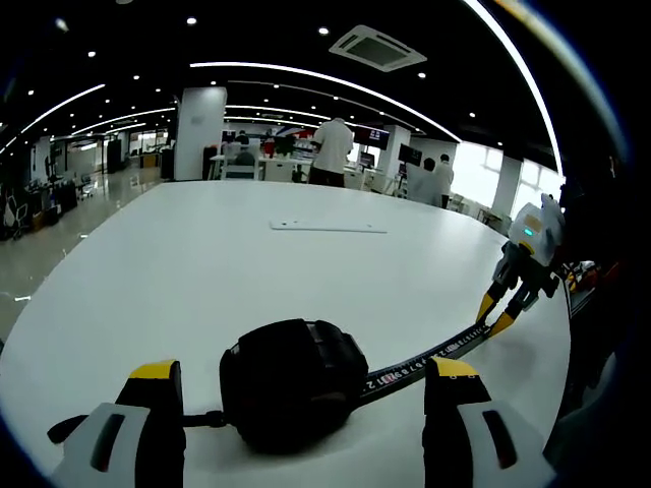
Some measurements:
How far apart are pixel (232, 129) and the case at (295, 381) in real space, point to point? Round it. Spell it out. Six hundred fifty-eight centimetres.
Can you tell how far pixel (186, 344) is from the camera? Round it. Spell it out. Sixteen centimetres.
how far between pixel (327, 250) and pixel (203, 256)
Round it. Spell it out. Twenty centimetres.
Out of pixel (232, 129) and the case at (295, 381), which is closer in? The case at (295, 381).
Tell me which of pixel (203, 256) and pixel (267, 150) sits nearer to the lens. Pixel (203, 256).
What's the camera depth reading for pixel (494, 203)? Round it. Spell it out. Three hundred seventy-three centimetres.
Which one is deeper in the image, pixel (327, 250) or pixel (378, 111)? Pixel (378, 111).
